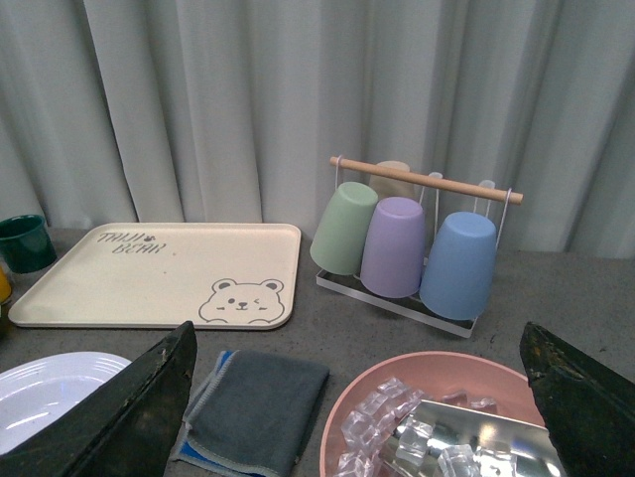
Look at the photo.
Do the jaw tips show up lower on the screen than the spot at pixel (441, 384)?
No.
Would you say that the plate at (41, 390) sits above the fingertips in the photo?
No.
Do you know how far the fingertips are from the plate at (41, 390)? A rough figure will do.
Approximately 43 cm.
